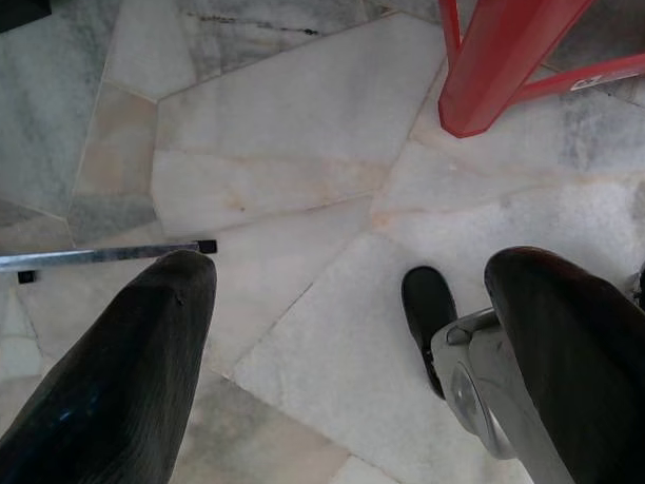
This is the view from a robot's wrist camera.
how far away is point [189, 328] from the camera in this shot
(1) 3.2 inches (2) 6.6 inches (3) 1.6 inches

(1) 3.2 inches

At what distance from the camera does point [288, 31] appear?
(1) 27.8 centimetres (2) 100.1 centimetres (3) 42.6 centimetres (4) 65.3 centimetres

(4) 65.3 centimetres

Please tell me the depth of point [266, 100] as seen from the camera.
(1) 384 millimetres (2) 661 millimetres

(2) 661 millimetres

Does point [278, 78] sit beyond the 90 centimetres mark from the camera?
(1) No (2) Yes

(1) No

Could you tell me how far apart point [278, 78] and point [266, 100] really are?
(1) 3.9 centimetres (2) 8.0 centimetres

(1) 3.9 centimetres

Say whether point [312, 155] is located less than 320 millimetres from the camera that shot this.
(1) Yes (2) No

(2) No

